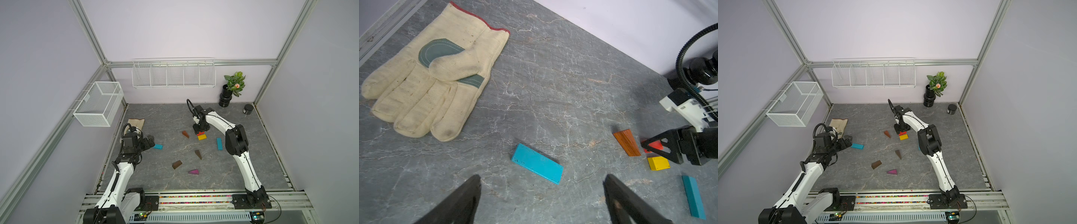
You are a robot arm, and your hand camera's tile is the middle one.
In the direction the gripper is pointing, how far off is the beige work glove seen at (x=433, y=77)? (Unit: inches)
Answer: 5.6 in
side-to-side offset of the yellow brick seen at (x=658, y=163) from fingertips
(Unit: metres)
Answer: 0.297 m to the right
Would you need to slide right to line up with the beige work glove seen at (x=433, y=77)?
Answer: No
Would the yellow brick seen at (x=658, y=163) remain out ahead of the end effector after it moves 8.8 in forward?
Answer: No
